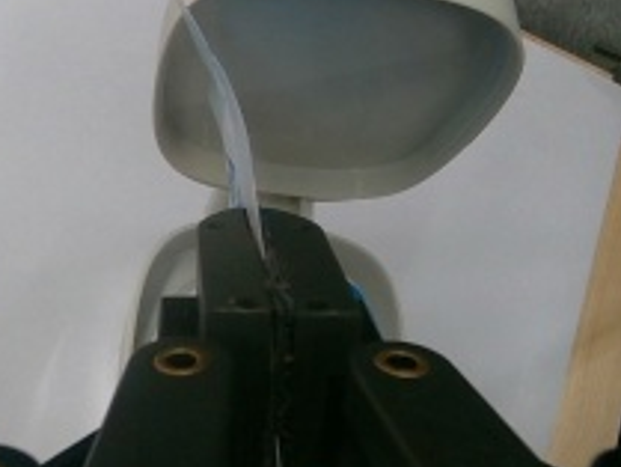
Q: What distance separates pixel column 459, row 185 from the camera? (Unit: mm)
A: Looks like 335 mm.
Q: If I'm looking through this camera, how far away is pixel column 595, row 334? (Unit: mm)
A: Roughly 335 mm.
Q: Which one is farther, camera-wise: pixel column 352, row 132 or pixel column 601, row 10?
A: That's pixel column 601, row 10.
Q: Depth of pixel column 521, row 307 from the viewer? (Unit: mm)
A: Roughly 321 mm from the viewpoint.
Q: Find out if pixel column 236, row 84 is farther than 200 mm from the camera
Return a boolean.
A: False
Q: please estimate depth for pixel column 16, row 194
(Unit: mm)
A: About 266 mm from the camera.
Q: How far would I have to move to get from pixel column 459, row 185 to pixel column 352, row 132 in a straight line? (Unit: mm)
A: Looks like 179 mm.
